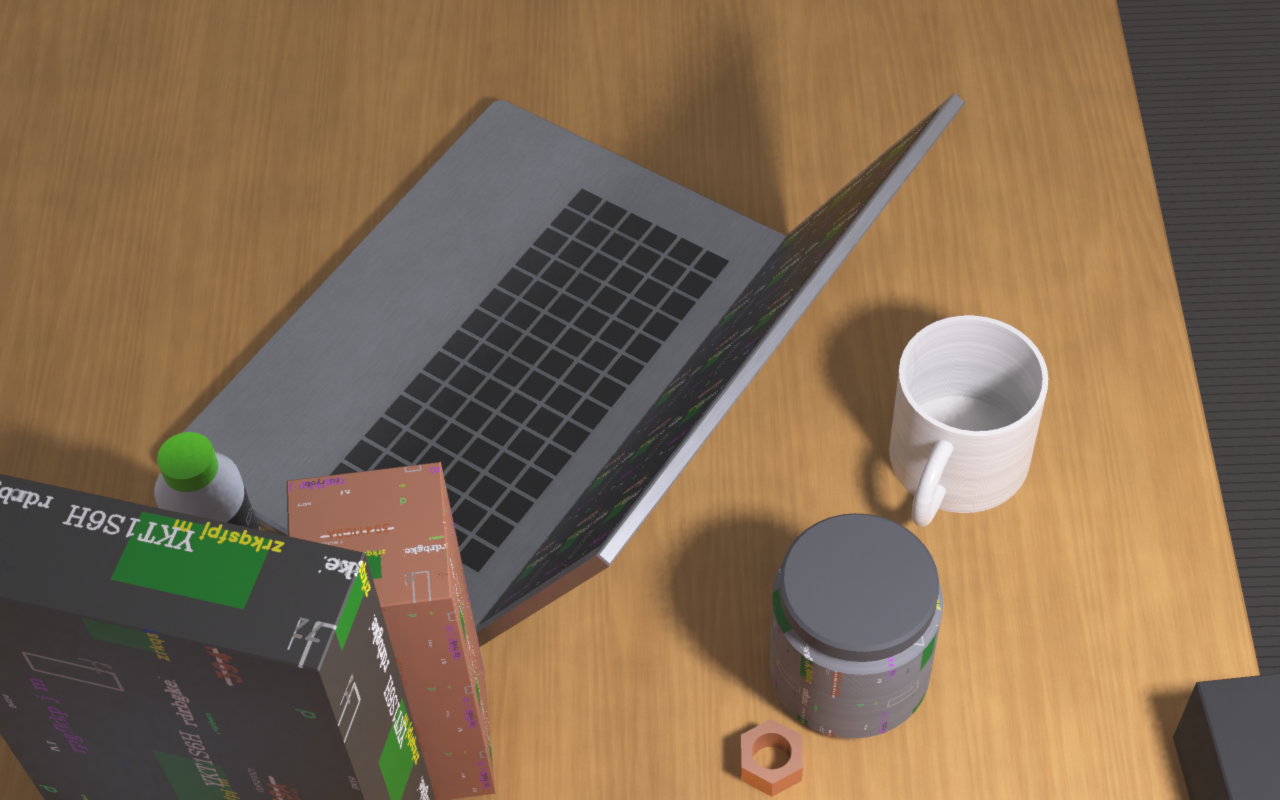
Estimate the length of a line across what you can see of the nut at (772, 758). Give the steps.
Real span ≈ 3.2 cm
Edge pixels: (741, 758), (802, 758)
Span in the image = 802 - 741 = 61 px
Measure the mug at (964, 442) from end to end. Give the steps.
Real span ≈ 11.1 cm
Edge pixels: (956, 511), (981, 317)
Span in the image = √((981 - 956)² + (511 - 317)²) = 196 px
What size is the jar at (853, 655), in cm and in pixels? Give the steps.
Real span ≈ 12.1 cm
Edge pixels: (847, 737), (864, 514)
Span in the image = √((864 - 847)² + (737 - 514)²) = 224 px
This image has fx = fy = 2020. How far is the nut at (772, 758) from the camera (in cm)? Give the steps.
Distance = focal length × real span / span in the image = 2020 × 3.2 / 61 = 106.0 cm
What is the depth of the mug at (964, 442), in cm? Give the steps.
Distance = focal length × real span / span in the image = 2020 × 11.1 / 196 = 114.4 cm
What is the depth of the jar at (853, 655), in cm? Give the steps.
Distance = focal length × real span / span in the image = 2020 × 12.1 / 224 = 109.1 cm
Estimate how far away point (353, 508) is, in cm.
92.0
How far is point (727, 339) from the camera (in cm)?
111.0
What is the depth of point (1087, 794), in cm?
105.5
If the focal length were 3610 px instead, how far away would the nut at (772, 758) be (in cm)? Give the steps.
Distance = focal length × real span / span in the image = 3610 × 3.2 / 61 = 189.4 cm
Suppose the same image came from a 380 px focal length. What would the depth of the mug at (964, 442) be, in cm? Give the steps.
Distance = focal length × real span / span in the image = 380 × 11.1 / 196 = 21.5 cm
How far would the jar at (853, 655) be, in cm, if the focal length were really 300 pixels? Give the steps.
Distance = focal length × real span / span in the image = 300 × 12.1 / 224 = 16.2 cm
